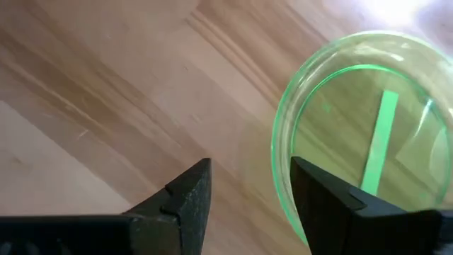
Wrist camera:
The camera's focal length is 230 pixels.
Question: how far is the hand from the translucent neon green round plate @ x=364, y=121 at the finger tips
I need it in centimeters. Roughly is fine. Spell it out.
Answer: Ten centimetres.

